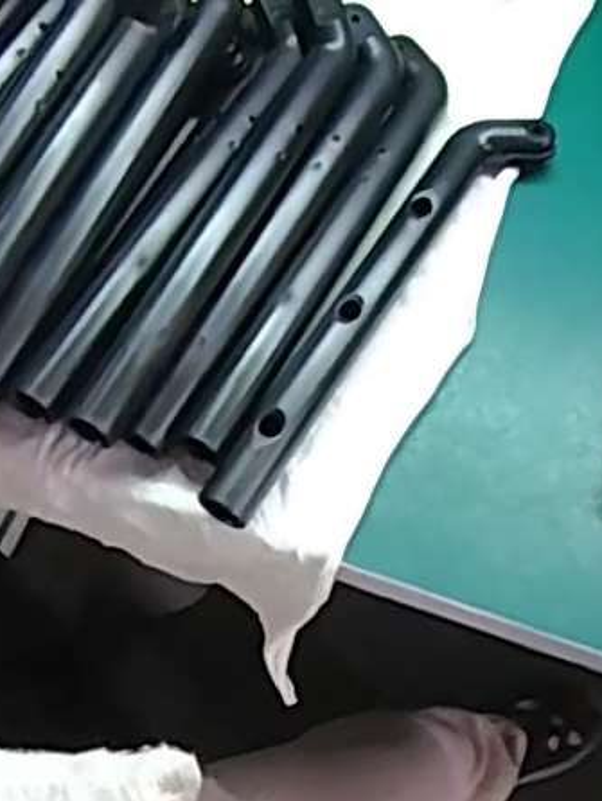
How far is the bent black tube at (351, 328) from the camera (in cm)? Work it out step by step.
Opposite edges: (528, 120), (204, 508)
Actual size ≈ 22.0 cm
Apparent size = √((528 − 204)² + (508 − 120)²) = 505 px
Focal length ≈ 1090 px
Distance = focal length × actual size ÷ apparent size = 1090 × 22.0 ÷ 505 = 47.5 cm
